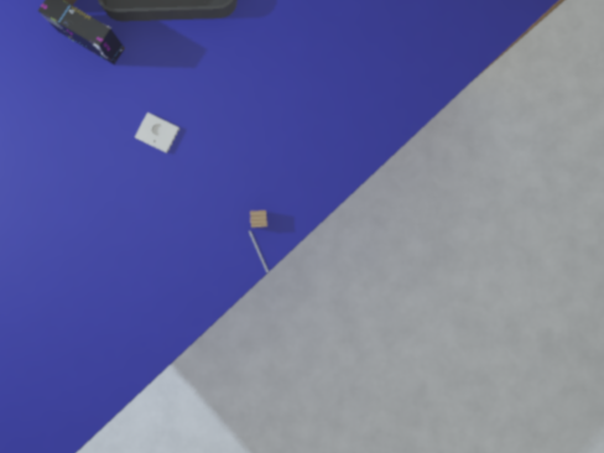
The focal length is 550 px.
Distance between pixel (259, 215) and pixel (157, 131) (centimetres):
25.1
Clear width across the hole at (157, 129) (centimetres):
2.2
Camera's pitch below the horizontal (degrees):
86
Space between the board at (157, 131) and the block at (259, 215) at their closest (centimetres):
19.3
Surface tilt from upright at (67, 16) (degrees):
90
